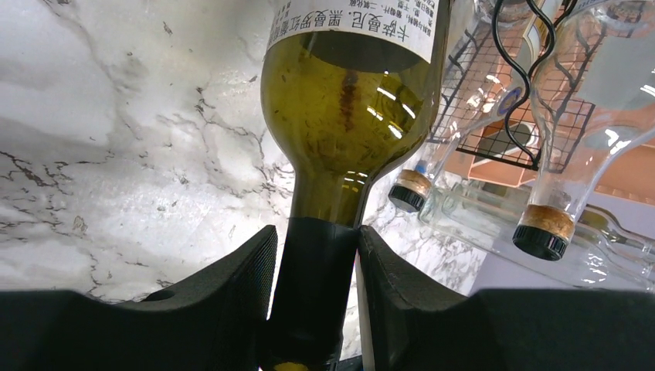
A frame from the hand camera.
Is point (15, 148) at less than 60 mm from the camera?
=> no
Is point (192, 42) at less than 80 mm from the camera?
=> no
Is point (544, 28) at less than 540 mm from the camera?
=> yes
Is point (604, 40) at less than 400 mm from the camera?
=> yes
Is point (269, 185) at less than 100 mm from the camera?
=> no
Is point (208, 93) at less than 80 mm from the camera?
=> no
